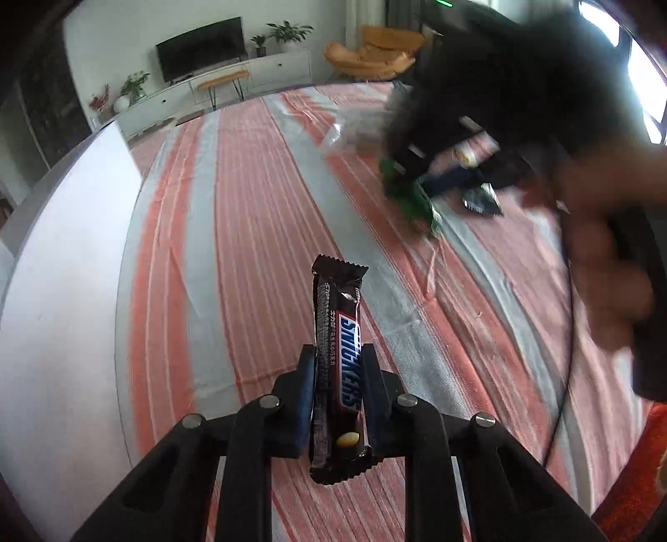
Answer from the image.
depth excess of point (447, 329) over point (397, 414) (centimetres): 7
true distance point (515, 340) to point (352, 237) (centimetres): 13
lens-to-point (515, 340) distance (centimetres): 13
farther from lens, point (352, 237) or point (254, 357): point (352, 237)
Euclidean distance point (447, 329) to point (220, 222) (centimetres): 18
